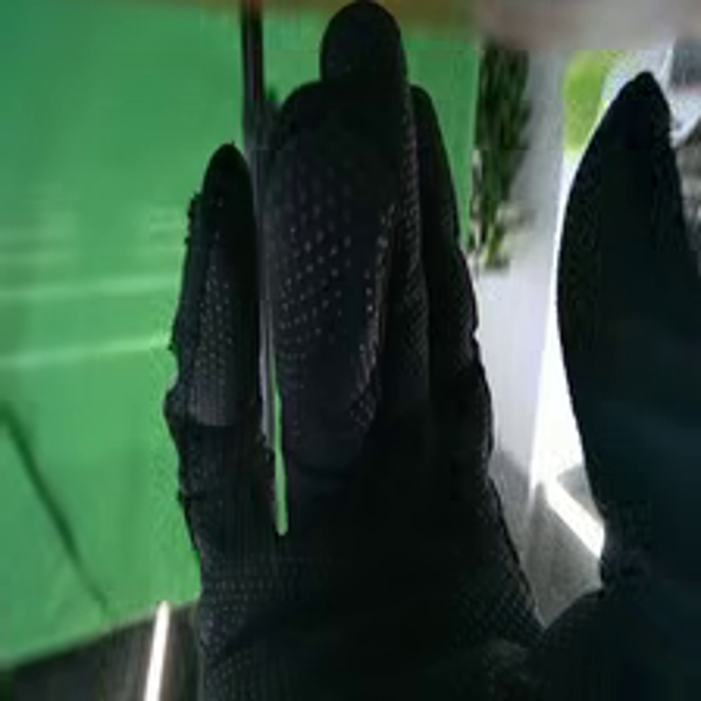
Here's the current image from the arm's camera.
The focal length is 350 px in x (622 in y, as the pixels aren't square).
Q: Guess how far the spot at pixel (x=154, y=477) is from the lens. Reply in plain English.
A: 4.1 feet or so.
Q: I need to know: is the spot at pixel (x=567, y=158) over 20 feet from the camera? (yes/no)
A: no
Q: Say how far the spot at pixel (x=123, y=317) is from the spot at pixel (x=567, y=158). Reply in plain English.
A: 9.1 feet
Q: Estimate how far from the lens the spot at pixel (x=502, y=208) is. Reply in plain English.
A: Close to 9.0 feet.
